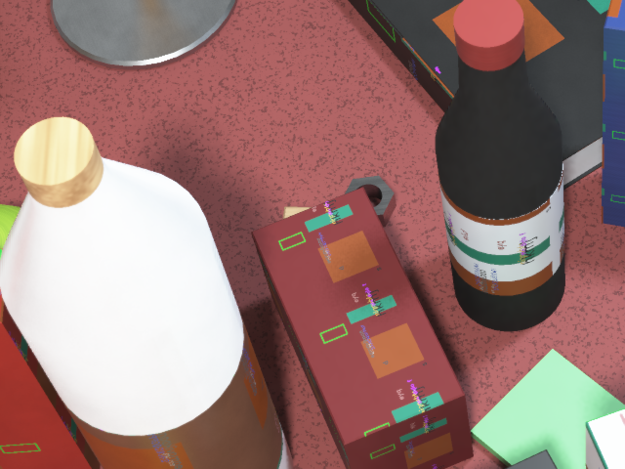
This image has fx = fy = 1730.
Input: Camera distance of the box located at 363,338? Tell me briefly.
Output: 846 millimeters.
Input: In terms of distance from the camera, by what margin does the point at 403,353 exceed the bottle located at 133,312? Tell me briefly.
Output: 166 millimeters farther.
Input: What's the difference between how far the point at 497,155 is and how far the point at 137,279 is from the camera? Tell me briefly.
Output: Roughly 121 millimeters.
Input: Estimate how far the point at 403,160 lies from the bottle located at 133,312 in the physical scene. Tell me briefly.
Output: 343 millimeters or so.
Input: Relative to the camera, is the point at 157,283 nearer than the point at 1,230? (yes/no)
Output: yes
